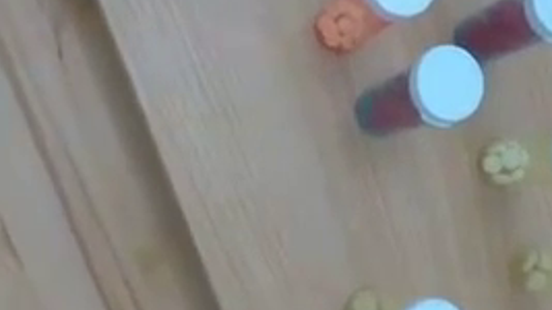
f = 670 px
Does the red white-capped medicine bottle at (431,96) come in narrower than 52mm? Write 1 for yes and 0 for no.
=> 1
Right or left: which way would the red white-capped medicine bottle need to move to be horizontally centred in the frame?
=> left
